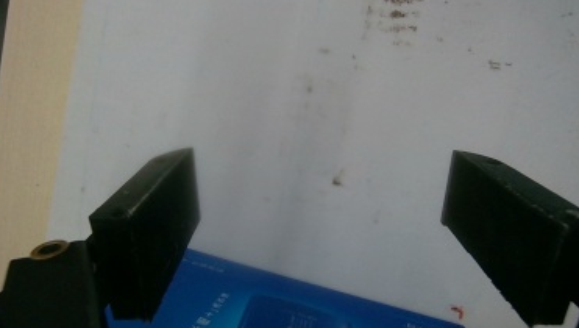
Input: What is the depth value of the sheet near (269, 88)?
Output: 26.9 centimeters
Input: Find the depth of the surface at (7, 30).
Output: 31.7 centimeters
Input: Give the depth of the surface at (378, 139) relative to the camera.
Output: 26.0 centimeters
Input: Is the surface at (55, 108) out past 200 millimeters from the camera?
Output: yes
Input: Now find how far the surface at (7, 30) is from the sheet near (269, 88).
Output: 26.9 centimeters
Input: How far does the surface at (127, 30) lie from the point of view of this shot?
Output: 28.1 centimeters
